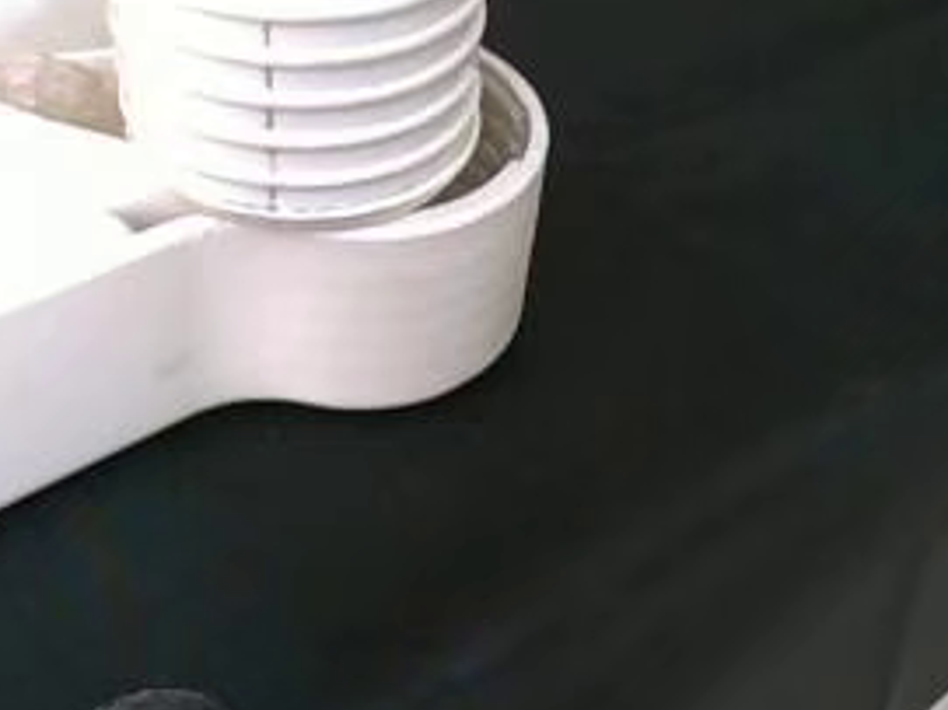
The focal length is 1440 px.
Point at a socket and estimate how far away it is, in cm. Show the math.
Location: (348, 302)
Edge pixels: (203, 382), (544, 181)
Span in the image = √((544 − 203)² + (382 − 181)²) = 396 px
Real span ≈ 6.3 cm
Depth = focal length × real span ÷ span in the image = 1440 × 6.3 ÷ 396 = 22.9 cm
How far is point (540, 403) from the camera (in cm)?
24.4
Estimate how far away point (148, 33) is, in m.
0.19
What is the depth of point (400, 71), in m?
0.20
